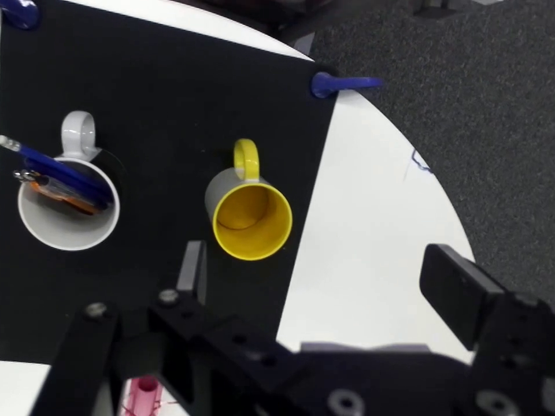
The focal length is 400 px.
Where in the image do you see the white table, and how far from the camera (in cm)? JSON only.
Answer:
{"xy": [374, 219], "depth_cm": 54.8}

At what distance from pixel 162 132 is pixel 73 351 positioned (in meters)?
0.386

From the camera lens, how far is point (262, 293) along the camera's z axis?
532 mm

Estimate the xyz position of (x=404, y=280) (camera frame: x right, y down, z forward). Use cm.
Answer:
(17.9, 10.3, 58.6)

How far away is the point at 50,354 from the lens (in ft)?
1.567

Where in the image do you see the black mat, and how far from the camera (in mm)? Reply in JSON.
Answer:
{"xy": [159, 103], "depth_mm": 435}

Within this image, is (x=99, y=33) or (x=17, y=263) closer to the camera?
(x=99, y=33)

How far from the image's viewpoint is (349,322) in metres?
0.581

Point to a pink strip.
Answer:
[143, 398]

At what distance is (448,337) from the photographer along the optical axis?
2.085ft

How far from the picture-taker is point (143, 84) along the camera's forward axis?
0.424m

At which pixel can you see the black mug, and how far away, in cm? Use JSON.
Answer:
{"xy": [65, 231], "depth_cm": 39.1}

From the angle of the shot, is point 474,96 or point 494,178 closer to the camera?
point 474,96

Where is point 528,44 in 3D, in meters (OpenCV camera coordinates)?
(0.807, -0.531, 1.380)

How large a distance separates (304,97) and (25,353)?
471 millimetres

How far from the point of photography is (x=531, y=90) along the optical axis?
4.687ft

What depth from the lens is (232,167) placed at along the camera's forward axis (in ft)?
1.550

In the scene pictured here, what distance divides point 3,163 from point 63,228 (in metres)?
0.105

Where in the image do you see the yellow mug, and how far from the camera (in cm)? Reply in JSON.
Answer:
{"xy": [254, 225], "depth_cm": 48.7}

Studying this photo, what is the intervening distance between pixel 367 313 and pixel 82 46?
0.501 metres

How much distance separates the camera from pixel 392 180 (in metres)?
0.539

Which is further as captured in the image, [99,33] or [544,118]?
[544,118]
